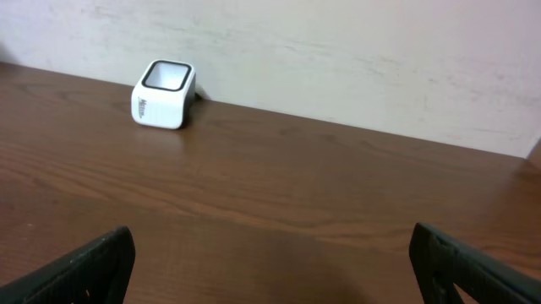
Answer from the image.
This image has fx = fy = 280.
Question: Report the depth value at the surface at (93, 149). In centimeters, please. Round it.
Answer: Approx. 40cm.

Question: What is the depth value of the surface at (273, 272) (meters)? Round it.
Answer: Approx. 0.27m.

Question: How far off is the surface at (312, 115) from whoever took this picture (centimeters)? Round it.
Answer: Approx. 61cm.

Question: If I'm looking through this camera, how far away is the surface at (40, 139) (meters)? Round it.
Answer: Approx. 0.40m.

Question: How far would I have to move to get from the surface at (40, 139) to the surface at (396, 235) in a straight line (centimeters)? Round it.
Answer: Approx. 51cm.

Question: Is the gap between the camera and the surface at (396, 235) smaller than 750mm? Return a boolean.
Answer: True

